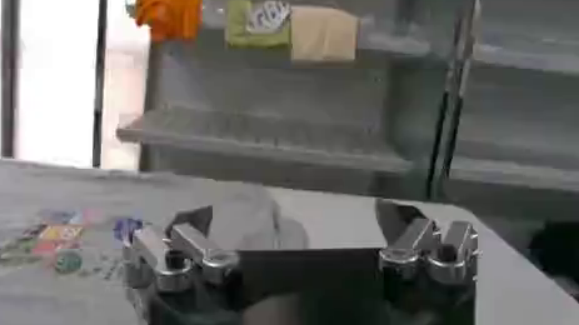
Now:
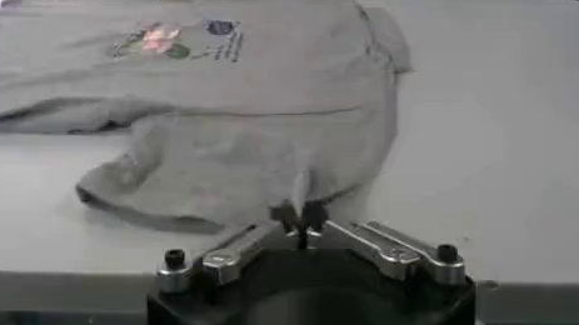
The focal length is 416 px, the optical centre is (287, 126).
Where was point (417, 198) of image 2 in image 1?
out of view
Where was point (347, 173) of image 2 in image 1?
out of view
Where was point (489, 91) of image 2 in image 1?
out of view
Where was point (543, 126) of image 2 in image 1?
out of view
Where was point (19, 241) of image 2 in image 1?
out of view
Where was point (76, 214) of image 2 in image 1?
out of view
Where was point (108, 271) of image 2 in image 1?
out of view
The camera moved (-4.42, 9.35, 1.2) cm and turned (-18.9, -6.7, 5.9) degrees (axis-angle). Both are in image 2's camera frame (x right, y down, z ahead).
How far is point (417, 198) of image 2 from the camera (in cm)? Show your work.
Match in image 1: out of view, so can't triangulate
Estimated depth ≈ 23.9 cm
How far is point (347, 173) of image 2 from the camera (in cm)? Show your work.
Match in image 1: out of view, so can't triangulate
Estimated depth ≈ 26.0 cm
